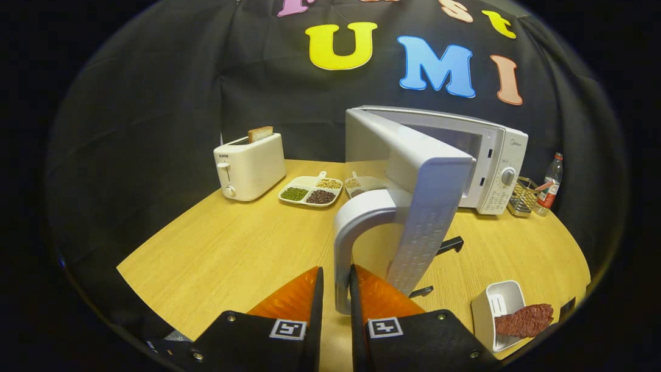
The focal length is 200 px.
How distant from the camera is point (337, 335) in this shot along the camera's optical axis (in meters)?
0.176

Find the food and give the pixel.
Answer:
[525, 319]

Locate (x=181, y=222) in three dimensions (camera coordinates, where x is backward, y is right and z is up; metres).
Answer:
(-0.416, -0.400, -0.109)

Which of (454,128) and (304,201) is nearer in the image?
(454,128)

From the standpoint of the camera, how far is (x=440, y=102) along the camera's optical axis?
66.6 cm

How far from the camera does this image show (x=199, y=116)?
0.712 meters

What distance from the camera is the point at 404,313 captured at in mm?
76

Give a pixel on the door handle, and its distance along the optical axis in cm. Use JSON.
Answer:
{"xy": [350, 237], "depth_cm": 11.3}

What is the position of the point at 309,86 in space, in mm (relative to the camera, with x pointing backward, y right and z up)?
(-753, -94, 489)

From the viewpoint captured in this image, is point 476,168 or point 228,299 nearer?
point 228,299

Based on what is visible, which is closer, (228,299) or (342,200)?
(228,299)

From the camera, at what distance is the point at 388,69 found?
659mm

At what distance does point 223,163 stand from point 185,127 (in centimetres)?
46.4

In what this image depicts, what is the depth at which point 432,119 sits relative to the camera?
33.5 centimetres

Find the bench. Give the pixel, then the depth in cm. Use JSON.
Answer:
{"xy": [233, 249], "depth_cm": 33.5}

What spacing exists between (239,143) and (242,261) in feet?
1.218

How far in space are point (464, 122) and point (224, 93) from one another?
100.1 centimetres

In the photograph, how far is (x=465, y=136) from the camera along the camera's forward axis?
35.9 centimetres

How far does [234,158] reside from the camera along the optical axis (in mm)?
446

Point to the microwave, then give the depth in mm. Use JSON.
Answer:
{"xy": [498, 158], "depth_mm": 302}

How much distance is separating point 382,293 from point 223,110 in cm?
106.0
